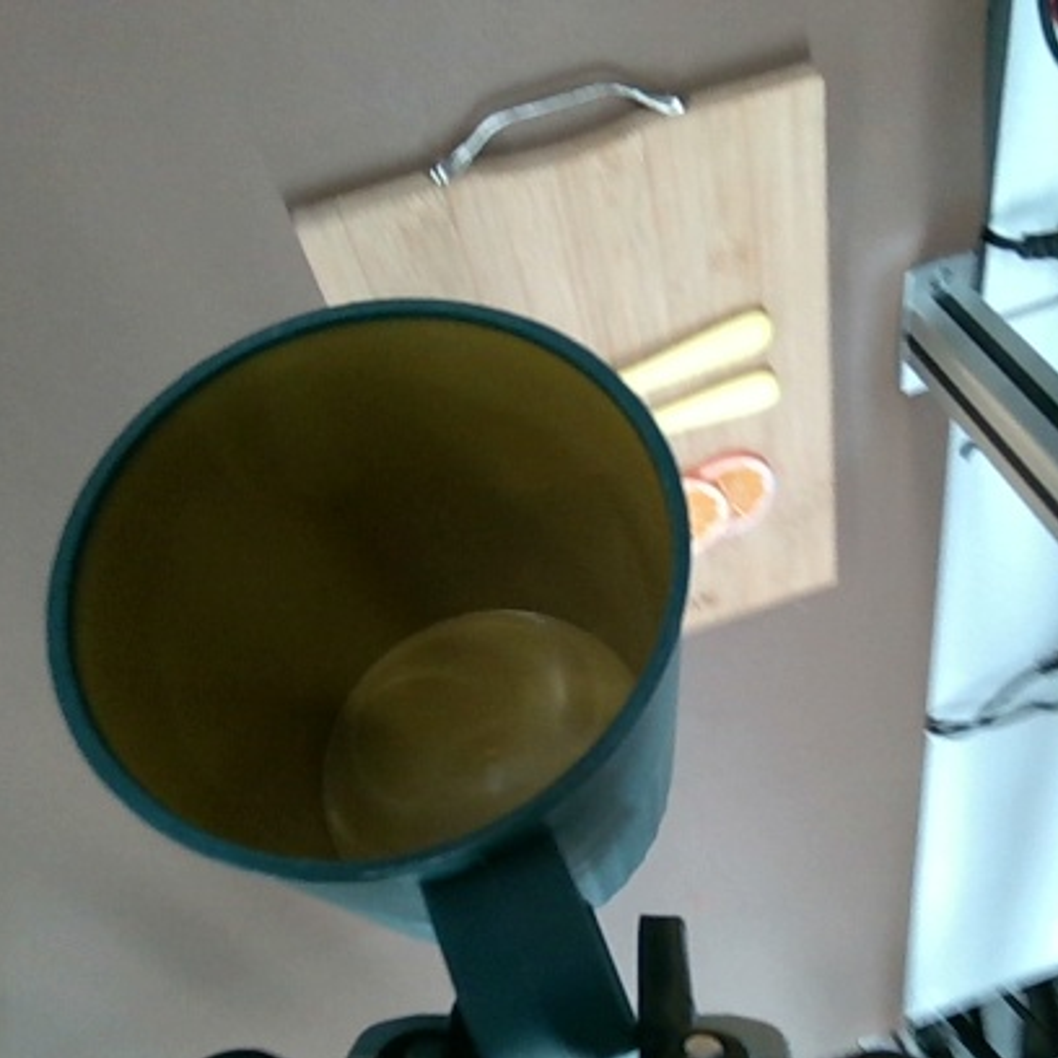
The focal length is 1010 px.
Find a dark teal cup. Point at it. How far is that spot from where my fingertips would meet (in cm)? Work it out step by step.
Where the fingertips would meet: at (583, 1013), depth ≈ 16.4 cm
Dark teal cup: at (369, 582), depth ≈ 18.0 cm
Forward = object depth − fingertip depth = 18.0 − 16.4 = 1.6 cm
Right of the fingertips ≈ -3.9 cm
Down from the fingertips ≈ -7.1 cm
Distance = √(forward² + right² + down²) = √(1.6² + (-3.9)² + (-7.1)²) = 8.3 cm
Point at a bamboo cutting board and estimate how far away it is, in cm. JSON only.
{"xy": [634, 232], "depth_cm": 46.4}
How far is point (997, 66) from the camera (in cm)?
48.1
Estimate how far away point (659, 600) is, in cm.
15.1
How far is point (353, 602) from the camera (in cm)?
18.2
